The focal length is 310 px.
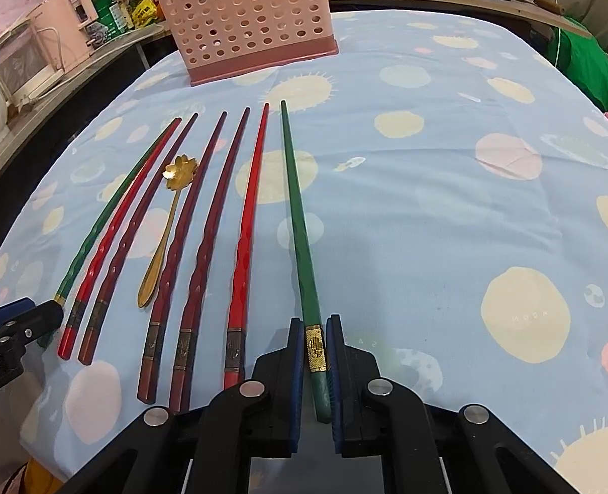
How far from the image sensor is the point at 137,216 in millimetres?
199

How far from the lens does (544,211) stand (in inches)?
5.34

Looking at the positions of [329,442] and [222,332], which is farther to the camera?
[222,332]

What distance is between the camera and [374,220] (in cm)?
15.6

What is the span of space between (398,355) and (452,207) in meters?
0.084

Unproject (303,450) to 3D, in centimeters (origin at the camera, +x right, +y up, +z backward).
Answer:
(-0.1, -7.6, -9.9)

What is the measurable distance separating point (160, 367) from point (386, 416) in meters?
0.112

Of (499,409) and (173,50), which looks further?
(173,50)

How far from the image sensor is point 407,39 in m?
0.312

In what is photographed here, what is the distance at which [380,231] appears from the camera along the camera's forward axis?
15.1cm

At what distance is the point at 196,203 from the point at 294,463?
15.9 cm

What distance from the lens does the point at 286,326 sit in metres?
0.132

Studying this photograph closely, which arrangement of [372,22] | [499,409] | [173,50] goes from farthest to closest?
[173,50]
[372,22]
[499,409]

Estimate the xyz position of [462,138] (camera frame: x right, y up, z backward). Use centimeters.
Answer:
(10.5, 7.3, -17.9)

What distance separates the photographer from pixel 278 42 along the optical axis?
29.3cm

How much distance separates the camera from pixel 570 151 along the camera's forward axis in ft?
0.522

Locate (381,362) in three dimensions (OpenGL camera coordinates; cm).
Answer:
(3.0, -4.5, -11.4)

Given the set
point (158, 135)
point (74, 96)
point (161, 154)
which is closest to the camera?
point (161, 154)

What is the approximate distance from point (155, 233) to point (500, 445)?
7.94 inches

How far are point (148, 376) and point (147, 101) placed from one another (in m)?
0.361

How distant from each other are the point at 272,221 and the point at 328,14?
0.266 meters

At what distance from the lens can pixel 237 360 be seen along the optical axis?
0.124 metres

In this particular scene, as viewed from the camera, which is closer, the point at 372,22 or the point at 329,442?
the point at 329,442
